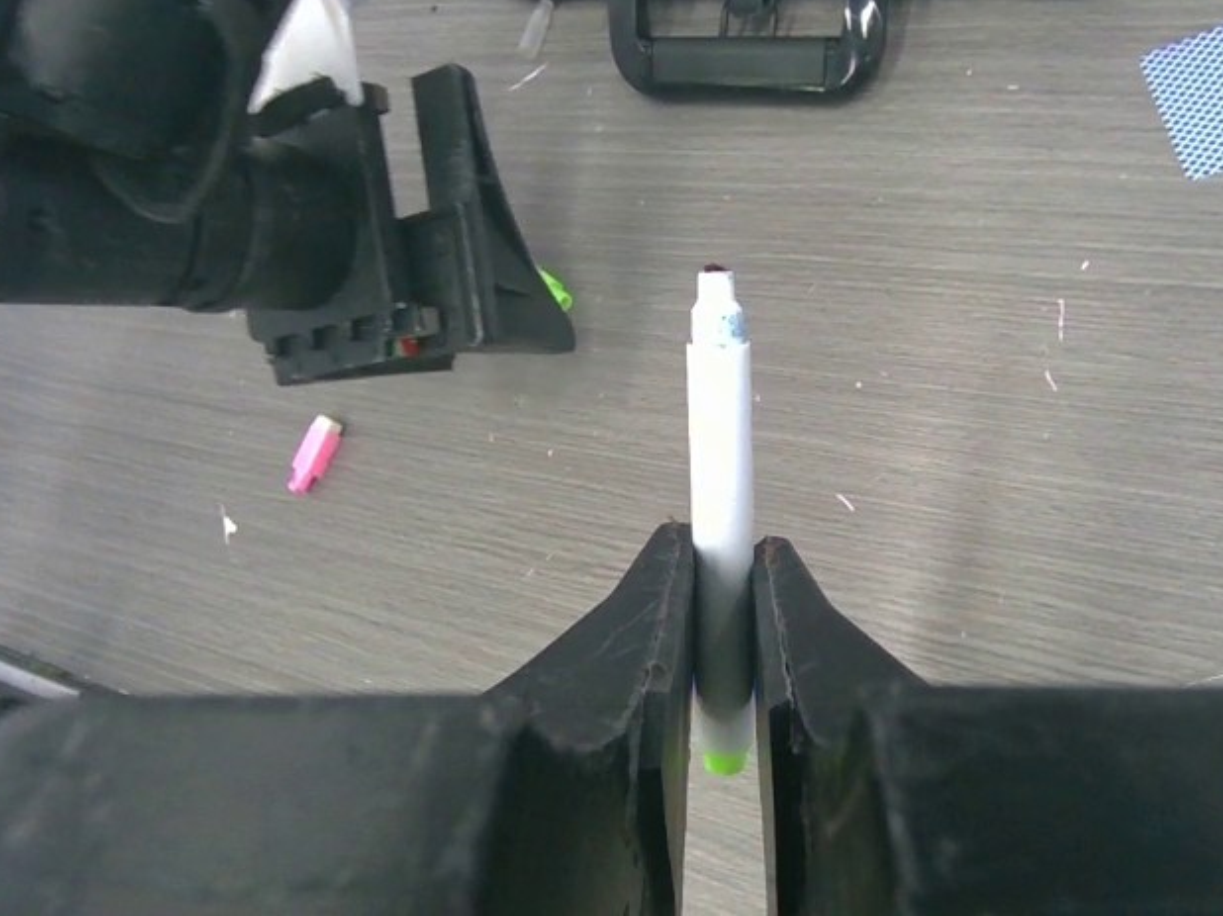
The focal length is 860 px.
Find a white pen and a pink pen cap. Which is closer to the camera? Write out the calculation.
White pen: pixel (719, 353), depth ≈ 12.0 cm
Pink pen cap: pixel (323, 436), depth ≈ 43.9 cm
Compare the depths: 12.0 < 43.9
Answer: white pen
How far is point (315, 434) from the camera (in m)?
0.439
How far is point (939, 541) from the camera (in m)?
0.340
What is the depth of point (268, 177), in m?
0.259
